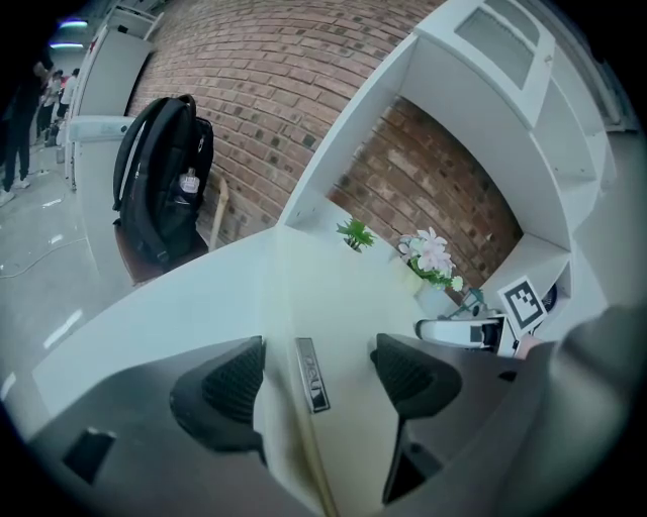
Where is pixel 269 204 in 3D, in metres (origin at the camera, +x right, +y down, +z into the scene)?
(-0.226, -0.232, 0.605)

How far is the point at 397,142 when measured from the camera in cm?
42.0

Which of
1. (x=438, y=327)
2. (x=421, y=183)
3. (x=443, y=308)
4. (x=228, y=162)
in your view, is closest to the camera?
(x=438, y=327)

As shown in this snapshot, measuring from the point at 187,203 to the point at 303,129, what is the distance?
0.478m

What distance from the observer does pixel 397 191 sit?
488 mm

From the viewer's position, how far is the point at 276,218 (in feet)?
2.049

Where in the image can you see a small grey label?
(311, 374)

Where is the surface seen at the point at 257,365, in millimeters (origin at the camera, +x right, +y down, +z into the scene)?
(-38, 62, 74)

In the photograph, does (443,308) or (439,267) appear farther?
(443,308)

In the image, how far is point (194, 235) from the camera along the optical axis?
20.97 inches

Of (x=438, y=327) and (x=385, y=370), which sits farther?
(x=438, y=327)

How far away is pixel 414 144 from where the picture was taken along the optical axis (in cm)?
40.8

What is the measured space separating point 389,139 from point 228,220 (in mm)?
773

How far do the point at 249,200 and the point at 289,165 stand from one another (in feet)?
0.787

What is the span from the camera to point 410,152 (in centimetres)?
42.3

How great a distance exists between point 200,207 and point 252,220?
0.237 m

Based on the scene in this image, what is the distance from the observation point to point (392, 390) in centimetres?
6.4

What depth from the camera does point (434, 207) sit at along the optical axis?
477mm
